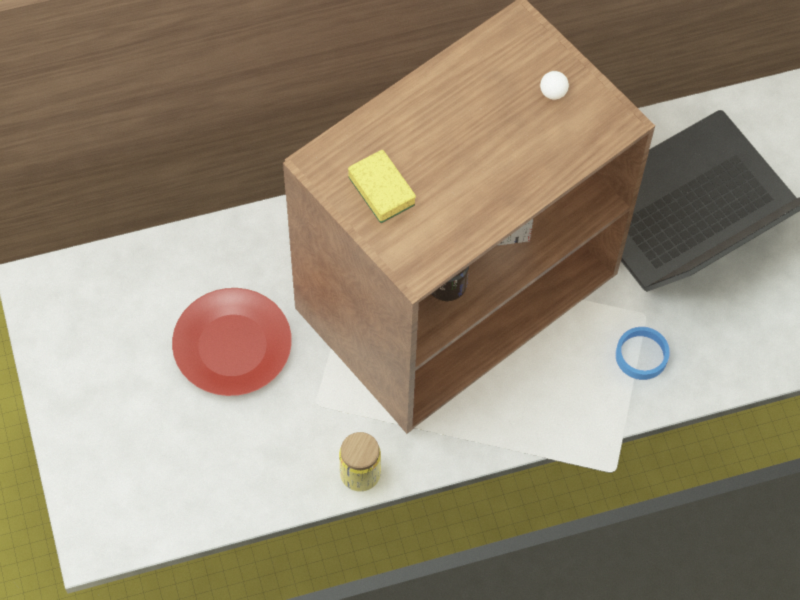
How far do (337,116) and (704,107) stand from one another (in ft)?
2.240

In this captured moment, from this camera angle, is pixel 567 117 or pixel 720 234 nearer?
pixel 567 117

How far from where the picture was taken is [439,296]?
3.008 m

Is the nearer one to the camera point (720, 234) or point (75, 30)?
point (75, 30)

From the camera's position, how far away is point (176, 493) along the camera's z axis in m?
3.141

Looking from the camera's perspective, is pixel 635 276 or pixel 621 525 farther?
pixel 635 276

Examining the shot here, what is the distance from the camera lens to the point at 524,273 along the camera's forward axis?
10.003 ft

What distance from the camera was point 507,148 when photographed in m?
2.871

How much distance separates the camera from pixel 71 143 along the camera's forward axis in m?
3.321

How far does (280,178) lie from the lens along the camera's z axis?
3.635 metres

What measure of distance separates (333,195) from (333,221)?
4.0cm

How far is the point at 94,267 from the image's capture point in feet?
10.922

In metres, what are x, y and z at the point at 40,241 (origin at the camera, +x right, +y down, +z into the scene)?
(-0.685, -0.112, 3.585)

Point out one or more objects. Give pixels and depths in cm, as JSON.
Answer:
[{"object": "plate", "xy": [231, 341], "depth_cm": 326.4}, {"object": "jar", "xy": [360, 461], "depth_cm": 305.6}]

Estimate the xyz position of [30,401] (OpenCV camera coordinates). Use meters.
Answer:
(-0.631, 0.173, 3.212)

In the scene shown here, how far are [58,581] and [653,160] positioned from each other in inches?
62.32

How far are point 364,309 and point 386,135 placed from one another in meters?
0.282

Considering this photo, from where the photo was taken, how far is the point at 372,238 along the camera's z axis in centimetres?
279.8
